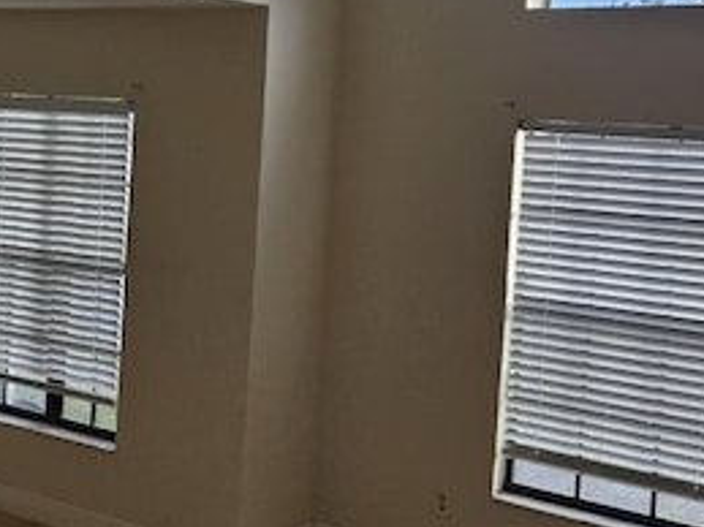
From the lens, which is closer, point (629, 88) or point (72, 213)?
point (629, 88)

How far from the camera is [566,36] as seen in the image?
4.33 metres

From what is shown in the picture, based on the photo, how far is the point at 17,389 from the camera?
5.28 metres

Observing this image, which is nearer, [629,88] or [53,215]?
[629,88]

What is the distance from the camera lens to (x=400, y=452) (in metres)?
4.82

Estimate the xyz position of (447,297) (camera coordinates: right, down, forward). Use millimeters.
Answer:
(365, 128, 4643)

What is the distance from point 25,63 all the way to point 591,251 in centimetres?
258

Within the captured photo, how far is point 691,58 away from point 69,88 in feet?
8.34

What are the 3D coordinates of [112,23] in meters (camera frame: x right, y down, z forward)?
(-1.03, -1.03, 4.78)

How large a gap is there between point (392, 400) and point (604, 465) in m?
0.87

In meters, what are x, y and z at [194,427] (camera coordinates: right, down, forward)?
(-0.65, 0.67, 4.70)

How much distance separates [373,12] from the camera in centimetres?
473

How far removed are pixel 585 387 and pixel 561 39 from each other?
51.1 inches

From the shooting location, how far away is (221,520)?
4.67 meters

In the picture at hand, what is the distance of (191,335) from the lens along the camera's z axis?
4686 millimetres

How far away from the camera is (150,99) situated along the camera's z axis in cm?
471

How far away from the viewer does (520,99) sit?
14.5 ft

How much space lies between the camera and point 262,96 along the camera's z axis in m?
4.43

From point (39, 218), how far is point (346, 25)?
5.39ft

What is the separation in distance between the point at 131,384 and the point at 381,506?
1162mm
